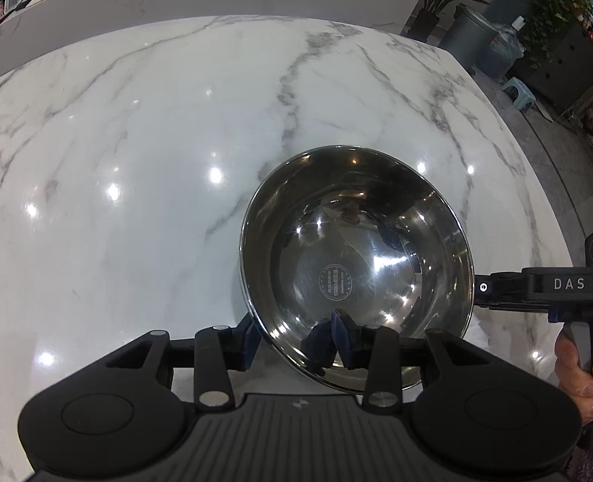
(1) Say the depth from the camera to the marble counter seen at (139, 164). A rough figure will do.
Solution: Around 0.20 m.
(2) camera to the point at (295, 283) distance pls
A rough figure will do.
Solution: Around 0.16 m.
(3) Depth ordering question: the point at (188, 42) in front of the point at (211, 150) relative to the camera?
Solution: No.
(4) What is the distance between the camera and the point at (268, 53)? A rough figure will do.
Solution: Around 0.29 m.
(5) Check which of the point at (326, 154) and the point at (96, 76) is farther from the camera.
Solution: The point at (96, 76).
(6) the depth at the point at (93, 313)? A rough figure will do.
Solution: Around 0.15 m.
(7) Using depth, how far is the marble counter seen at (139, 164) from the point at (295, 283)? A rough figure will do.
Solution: Around 0.16 m.
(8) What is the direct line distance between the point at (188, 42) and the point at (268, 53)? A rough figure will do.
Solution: Around 0.10 m.
